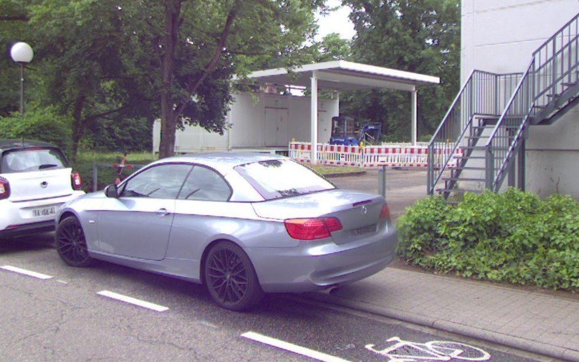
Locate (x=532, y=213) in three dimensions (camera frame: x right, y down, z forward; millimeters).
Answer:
(3258, 414, 8268)

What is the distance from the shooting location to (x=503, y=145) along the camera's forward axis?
1092cm

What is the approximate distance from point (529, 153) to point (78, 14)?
1011cm

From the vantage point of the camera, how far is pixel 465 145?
13842mm

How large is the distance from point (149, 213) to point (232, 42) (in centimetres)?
1117

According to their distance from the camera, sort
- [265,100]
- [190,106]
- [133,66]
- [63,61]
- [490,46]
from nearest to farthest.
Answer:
[490,46], [63,61], [190,106], [133,66], [265,100]

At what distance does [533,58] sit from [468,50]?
1.42 meters

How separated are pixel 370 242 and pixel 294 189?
33.2 inches

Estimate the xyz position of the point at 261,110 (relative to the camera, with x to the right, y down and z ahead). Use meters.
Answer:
(-1.67, -3.92, 33.27)

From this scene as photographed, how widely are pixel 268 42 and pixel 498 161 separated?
9023 millimetres

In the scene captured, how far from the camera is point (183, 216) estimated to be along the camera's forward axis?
18.7 ft

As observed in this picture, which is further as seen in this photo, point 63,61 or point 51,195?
point 63,61

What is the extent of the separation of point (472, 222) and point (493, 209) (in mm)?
287

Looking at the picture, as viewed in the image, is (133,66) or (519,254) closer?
(519,254)

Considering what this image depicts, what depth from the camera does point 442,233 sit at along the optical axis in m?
7.35

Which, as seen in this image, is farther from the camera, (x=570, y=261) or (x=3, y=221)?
(x=3, y=221)

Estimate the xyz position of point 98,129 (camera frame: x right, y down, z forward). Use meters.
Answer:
(-13.99, -3.59, 41.07)

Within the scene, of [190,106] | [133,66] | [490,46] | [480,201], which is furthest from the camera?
[133,66]

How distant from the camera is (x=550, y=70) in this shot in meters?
12.6

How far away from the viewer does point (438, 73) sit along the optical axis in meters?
41.2

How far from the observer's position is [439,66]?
137ft

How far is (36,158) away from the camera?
8329 millimetres

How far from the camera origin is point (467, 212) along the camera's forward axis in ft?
23.8
